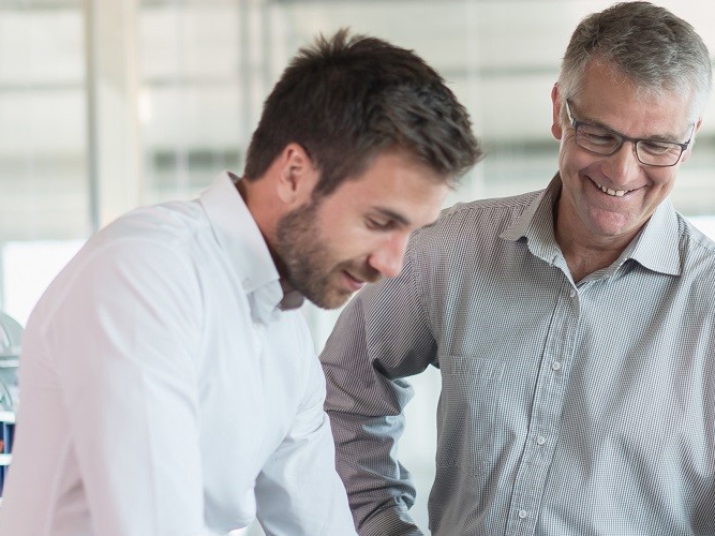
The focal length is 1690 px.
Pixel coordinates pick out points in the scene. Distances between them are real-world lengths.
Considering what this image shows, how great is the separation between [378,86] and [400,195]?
97mm

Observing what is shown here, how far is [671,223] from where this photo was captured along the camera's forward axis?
197cm

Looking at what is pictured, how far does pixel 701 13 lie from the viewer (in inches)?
231

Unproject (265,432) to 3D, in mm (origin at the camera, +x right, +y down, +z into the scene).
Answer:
(-82, 148, 1538)

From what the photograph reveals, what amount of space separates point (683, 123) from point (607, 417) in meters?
0.35

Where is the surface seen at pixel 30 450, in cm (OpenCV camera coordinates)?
(-26, 15, 139)

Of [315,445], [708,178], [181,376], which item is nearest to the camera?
[181,376]

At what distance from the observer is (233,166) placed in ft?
20.9

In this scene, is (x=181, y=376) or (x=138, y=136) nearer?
(x=181, y=376)

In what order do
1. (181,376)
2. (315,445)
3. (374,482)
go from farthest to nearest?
1. (374,482)
2. (315,445)
3. (181,376)

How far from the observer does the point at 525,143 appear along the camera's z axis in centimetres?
615

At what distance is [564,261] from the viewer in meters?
1.94

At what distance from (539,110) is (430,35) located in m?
0.50

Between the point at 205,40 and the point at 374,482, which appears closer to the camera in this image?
the point at 374,482

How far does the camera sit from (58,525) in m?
1.38

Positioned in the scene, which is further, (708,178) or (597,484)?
(708,178)

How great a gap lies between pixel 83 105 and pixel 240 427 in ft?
13.1

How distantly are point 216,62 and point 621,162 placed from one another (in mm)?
4675

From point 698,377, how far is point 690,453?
0.28 ft

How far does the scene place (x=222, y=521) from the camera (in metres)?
1.51

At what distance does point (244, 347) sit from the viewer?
58.2 inches

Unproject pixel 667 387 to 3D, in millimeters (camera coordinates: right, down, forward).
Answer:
(349, 135, 1887)

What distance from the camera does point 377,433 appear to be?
2.07 meters
